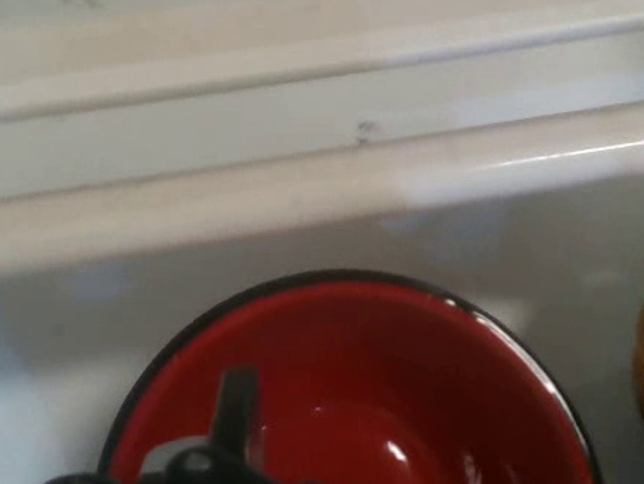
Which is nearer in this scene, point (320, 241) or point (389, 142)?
point (389, 142)

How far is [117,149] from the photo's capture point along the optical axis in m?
0.358

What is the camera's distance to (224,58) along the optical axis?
20.8 centimetres

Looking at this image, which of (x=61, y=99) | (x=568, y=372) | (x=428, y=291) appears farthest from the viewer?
(x=568, y=372)

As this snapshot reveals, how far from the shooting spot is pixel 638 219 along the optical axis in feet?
1.205

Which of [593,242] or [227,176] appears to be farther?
[593,242]

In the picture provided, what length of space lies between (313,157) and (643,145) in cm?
9.0

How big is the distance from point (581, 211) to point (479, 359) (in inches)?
4.13

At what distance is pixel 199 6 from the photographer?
0.217m

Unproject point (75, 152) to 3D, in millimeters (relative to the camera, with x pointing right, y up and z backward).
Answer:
(-99, 36, -356)

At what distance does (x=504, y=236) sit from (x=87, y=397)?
17.4 cm

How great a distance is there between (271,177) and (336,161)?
0.018m

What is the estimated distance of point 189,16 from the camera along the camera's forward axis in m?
0.215

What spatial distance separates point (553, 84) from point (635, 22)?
16.3 cm

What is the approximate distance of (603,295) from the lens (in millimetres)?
358

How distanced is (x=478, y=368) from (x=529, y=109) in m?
0.133

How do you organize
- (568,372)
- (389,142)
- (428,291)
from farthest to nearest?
(568,372)
(428,291)
(389,142)

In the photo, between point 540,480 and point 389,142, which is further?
point 540,480

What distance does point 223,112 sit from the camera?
1.196ft

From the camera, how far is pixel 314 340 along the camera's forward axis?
0.308 meters

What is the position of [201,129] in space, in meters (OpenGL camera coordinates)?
(-0.050, 0.046, -0.363)

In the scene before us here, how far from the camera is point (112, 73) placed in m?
0.206

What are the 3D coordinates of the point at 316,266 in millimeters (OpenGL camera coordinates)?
(-2, -10, -350)
